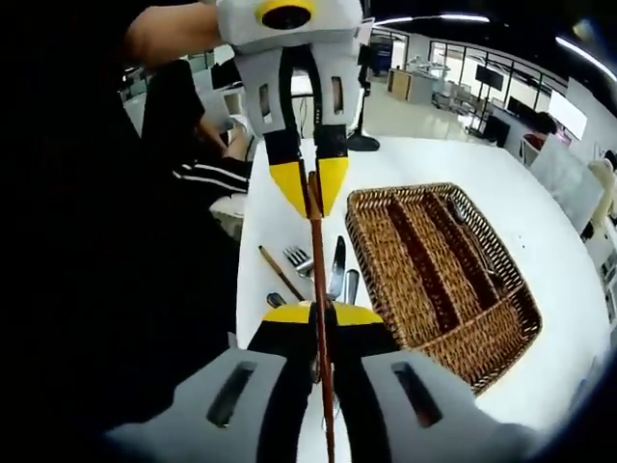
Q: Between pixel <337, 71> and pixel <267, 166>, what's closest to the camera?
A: Of pixel <337, 71> and pixel <267, 166>, the one in front from the camera's view is pixel <337, 71>.
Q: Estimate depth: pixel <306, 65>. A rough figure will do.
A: Pixel <306, 65> appears at a camera distance of 12 centimeters.
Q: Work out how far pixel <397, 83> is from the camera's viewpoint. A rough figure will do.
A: Pixel <397, 83> has a depth from the camera of 401 centimeters.
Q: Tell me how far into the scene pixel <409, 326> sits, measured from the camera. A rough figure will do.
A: The z-distance from the camera to pixel <409, 326> is 22 centimeters.
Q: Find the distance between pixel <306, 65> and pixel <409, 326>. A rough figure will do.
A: The distance from pixel <306, 65> to pixel <409, 326> is 30 centimeters.
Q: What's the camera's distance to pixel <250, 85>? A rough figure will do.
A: The picture puts pixel <250, 85> at a depth of 11 centimeters.
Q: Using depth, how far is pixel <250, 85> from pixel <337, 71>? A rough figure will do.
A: The estimated distance from pixel <337, 71> to pixel <250, 85> is 6 centimeters.
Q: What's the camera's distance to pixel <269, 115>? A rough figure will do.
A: Seen from the camera, pixel <269, 115> lies at a depth of 12 centimeters.
